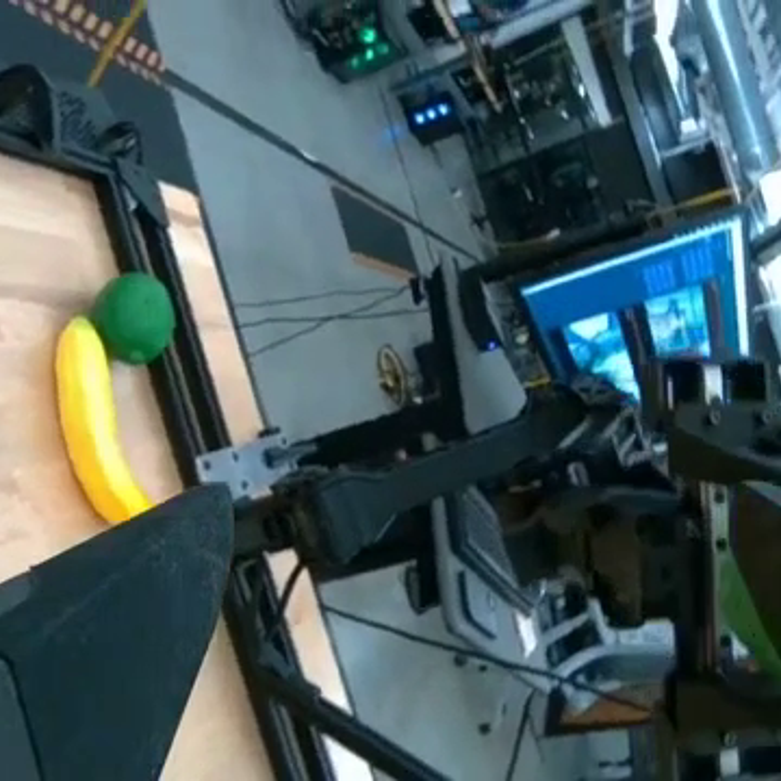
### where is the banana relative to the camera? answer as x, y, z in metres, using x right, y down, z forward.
(-0.227, 0.075, 0.535)

